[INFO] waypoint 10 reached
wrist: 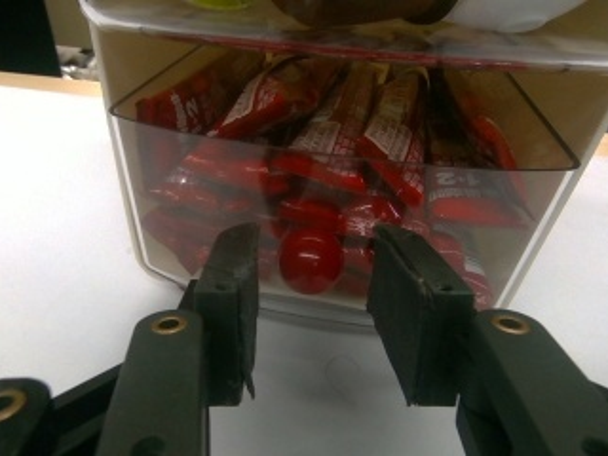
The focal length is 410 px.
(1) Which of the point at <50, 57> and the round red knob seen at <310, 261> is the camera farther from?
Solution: the point at <50, 57>
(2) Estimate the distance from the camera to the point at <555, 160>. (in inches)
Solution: 4.3in
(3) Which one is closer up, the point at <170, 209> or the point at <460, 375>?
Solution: the point at <460, 375>
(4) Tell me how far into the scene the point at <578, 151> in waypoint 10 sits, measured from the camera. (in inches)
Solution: 4.1in
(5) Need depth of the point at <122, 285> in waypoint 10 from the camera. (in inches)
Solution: 6.6in
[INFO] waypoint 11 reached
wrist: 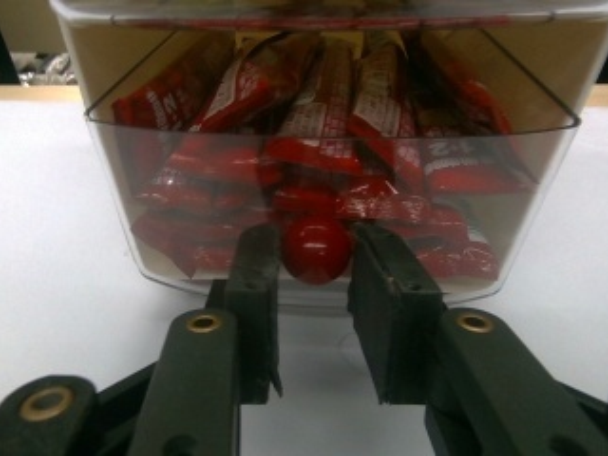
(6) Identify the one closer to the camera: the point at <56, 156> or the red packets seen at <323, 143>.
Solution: the red packets seen at <323, 143>
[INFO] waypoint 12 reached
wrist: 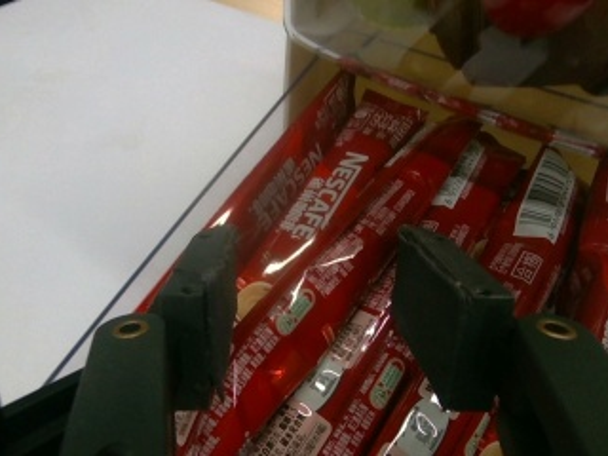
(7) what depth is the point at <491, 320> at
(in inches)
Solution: 2.7in
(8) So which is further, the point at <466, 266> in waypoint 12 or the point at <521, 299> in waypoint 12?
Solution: the point at <521, 299> in waypoint 12
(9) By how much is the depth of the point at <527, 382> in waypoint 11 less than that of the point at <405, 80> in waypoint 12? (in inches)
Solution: 2.0in
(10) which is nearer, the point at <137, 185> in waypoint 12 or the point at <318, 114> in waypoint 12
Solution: the point at <318, 114> in waypoint 12
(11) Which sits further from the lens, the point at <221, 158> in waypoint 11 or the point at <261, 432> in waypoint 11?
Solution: the point at <261, 432> in waypoint 11
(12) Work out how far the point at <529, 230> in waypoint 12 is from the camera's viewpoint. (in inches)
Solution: 4.9in
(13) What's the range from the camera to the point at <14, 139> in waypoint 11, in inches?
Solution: 10.2in
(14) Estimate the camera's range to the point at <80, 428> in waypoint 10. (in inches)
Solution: 2.4in
